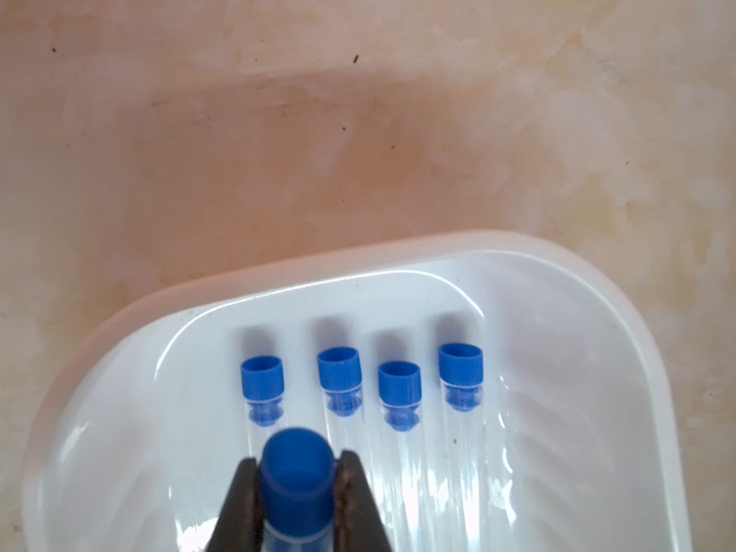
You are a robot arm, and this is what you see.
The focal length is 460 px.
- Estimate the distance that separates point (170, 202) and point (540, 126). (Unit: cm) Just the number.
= 14.5
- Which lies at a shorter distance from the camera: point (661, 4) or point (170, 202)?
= point (170, 202)
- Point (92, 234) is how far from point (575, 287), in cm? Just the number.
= 15.7
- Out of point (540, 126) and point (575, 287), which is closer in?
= point (575, 287)
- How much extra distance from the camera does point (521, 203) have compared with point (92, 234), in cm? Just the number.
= 3.6
